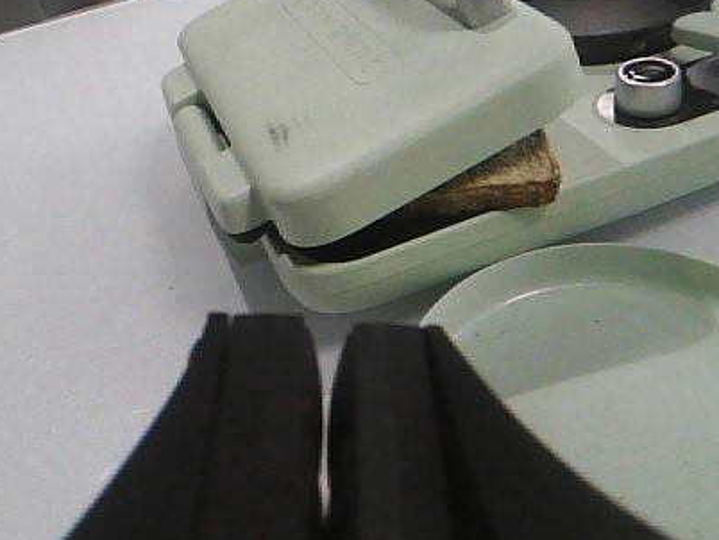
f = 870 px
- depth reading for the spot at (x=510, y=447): 8.7 cm
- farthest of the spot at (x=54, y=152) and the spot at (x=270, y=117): the spot at (x=54, y=152)
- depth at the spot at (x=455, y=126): 39.0 cm
